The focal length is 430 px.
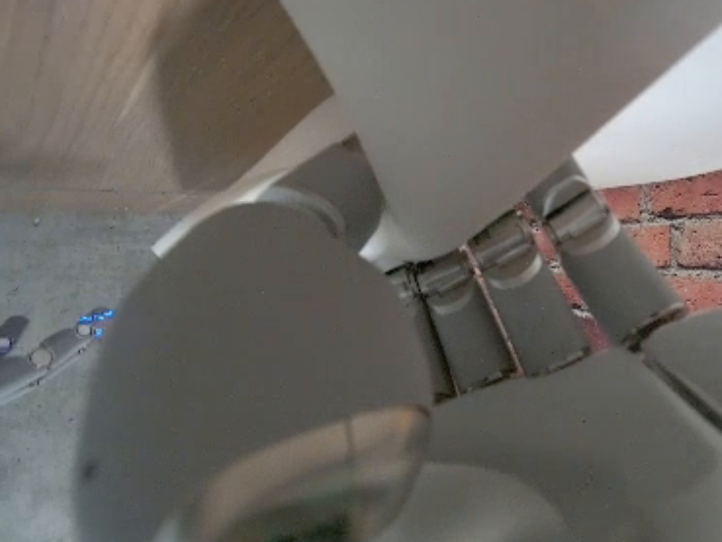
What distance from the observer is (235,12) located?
180mm

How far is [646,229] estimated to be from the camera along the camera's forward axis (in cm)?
58.1

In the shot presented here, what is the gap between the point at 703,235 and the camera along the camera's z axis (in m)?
0.522

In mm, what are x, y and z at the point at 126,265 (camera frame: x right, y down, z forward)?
(-379, -9, 791)

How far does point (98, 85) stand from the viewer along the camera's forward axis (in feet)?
0.820

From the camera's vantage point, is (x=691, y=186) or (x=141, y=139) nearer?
(x=141, y=139)

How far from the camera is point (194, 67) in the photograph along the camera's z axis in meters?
0.231

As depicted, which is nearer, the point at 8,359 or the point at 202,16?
the point at 202,16

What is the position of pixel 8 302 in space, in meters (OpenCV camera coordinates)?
(-0.498, 0.042, 0.717)

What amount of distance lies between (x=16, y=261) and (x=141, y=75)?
62.0cm

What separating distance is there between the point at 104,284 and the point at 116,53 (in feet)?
2.106

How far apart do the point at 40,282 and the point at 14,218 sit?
91 mm

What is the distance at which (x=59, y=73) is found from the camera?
0.778 feet

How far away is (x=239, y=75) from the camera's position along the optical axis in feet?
0.789

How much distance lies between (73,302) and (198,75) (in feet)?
2.096

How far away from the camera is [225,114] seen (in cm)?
30.2

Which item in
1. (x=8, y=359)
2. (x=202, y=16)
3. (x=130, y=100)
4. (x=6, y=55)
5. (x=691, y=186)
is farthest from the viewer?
(x=691, y=186)

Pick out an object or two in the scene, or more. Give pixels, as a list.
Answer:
- foam (593, 28)
